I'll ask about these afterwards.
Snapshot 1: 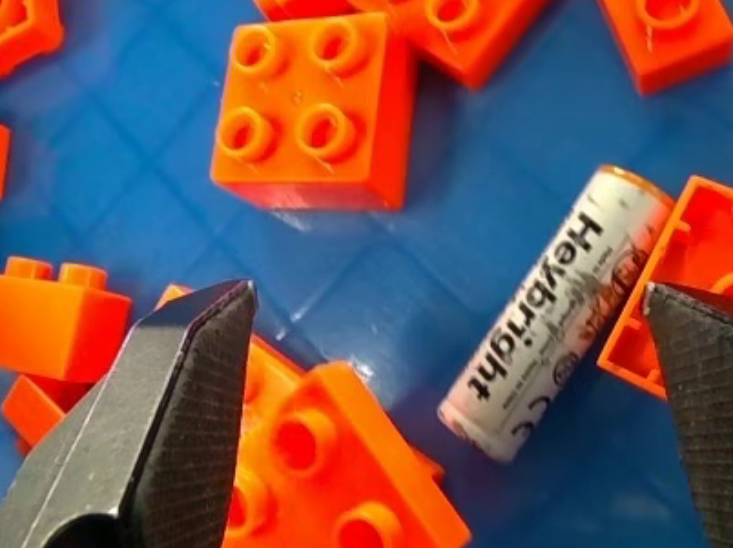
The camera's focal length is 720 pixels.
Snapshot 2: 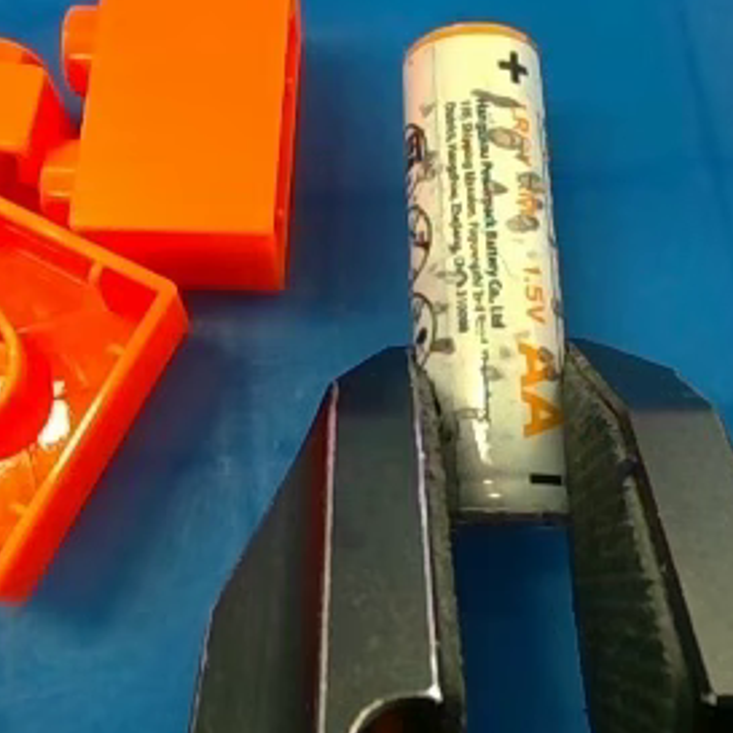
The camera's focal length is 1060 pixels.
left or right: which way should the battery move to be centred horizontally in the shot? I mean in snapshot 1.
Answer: left
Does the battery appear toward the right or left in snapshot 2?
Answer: right
